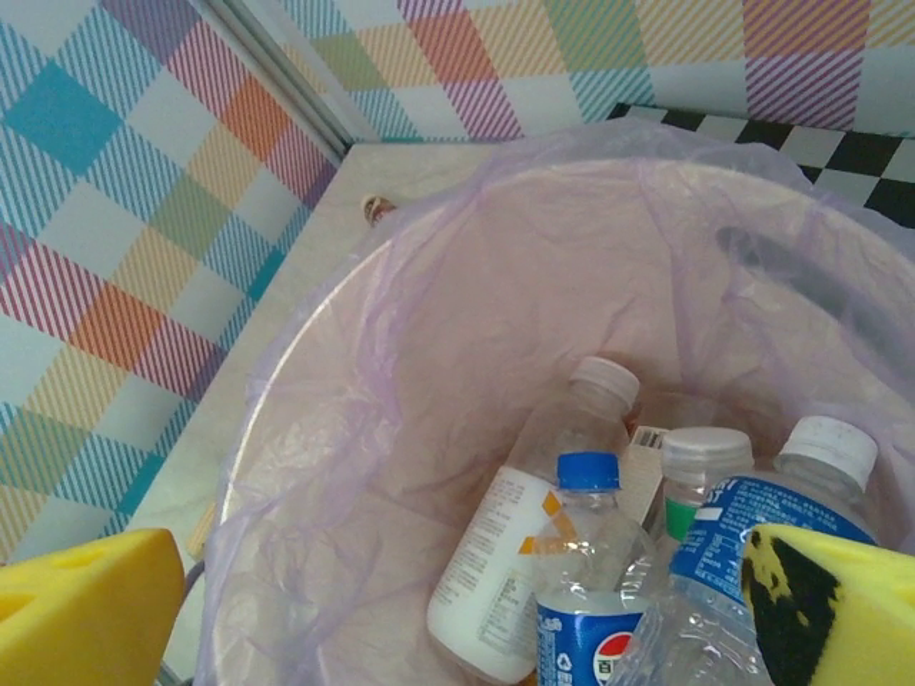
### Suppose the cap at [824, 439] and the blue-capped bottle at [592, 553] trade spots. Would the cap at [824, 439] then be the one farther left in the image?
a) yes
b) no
a

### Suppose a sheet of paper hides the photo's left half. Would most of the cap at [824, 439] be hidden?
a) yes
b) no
b

